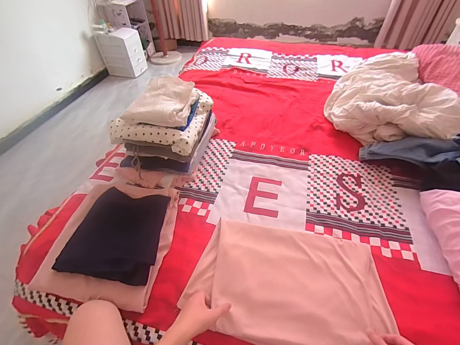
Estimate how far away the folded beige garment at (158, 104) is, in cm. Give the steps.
Edges: (120, 115), (188, 115)
Real size: about 23.5 cm
Size in pixels = 188 - 120 = 68 px
Focal length: about 240 px
Depth = focal length * real size / size in pixels = 240 * 23.5 / 68 = 82.9 cm
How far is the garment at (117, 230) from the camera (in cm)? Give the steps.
Edges: (64, 246), (155, 263)
Real size: about 25.9 cm
Size in pixels = sqrt((155 - 64)^2 + (263 - 246)^2) = 93 px
Depth = focal length * real size / size in pixels = 240 * 25.9 / 93 = 66.8 cm
